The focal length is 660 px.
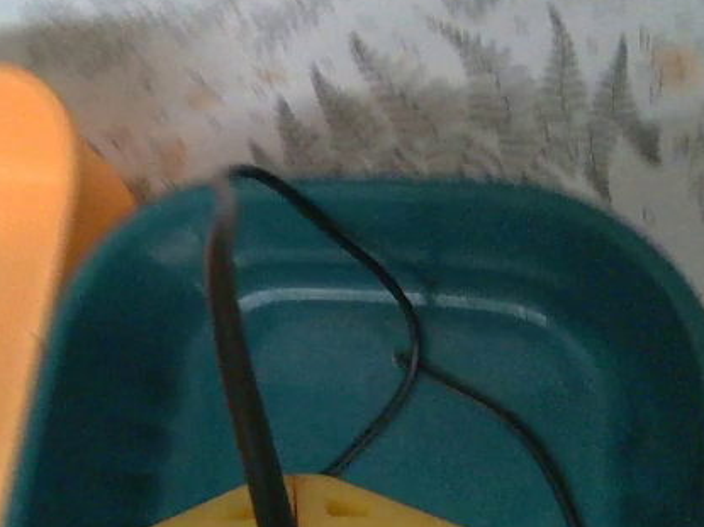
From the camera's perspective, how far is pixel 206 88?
26.7 cm

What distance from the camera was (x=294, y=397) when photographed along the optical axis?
21.9 centimetres

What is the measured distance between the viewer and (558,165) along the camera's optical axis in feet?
0.74

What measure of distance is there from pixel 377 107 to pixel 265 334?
0.307 ft

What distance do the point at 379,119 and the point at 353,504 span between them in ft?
0.61

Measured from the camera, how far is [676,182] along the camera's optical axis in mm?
217

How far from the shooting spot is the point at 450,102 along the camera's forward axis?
0.24 meters

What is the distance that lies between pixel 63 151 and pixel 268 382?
0.10 meters

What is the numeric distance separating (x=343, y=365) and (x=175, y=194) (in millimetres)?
80

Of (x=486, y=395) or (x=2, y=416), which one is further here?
(x=2, y=416)

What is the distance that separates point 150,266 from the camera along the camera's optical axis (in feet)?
0.63

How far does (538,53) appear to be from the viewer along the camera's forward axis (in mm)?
240

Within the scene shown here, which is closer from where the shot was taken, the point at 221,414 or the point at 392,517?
the point at 392,517

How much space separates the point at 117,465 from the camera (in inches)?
7.69

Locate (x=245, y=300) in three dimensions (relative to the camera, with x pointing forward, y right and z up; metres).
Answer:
(0.227, -0.037, -0.013)

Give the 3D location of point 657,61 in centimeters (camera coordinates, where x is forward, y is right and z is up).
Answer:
(23.0, 10.1, 6.7)

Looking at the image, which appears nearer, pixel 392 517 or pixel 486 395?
pixel 392 517
